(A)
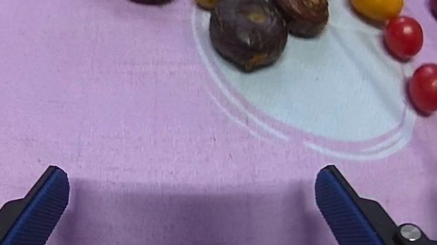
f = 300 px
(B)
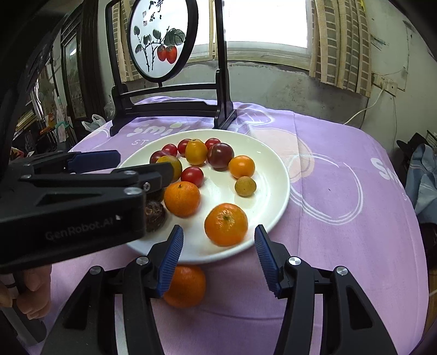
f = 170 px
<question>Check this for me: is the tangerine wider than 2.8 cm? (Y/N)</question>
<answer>Y</answer>
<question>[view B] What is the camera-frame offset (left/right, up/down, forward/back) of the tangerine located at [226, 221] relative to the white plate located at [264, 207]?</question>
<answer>Left by 4.8 cm; down by 0.7 cm; back by 4.0 cm</answer>
